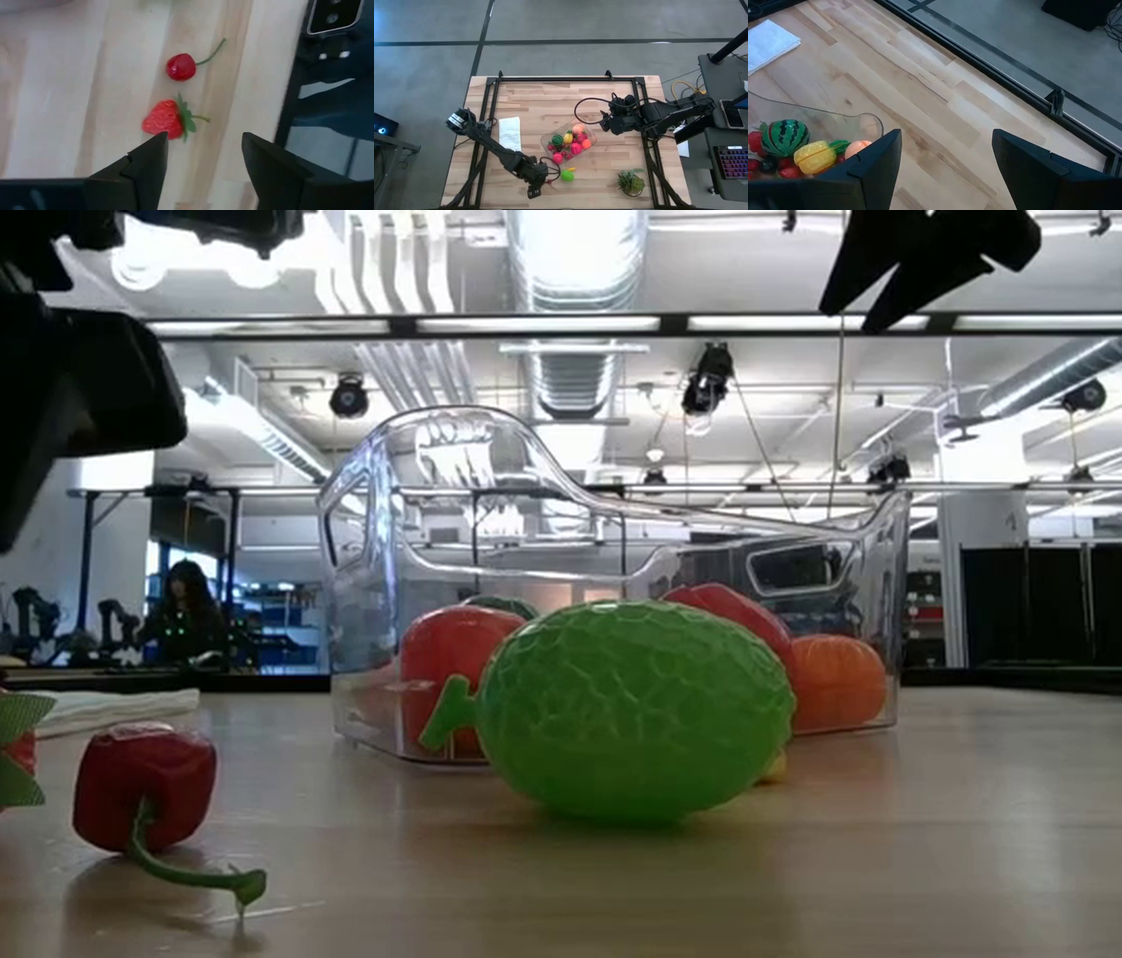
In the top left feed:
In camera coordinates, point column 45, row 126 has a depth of 139 millimetres.
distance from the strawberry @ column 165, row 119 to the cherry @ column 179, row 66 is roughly 42 millimetres
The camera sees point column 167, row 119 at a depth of 139 millimetres.
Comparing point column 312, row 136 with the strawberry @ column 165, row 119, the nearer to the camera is the strawberry @ column 165, row 119.
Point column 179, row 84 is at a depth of 167 millimetres.
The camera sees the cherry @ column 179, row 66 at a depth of 146 millimetres.
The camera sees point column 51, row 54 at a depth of 134 millimetres.
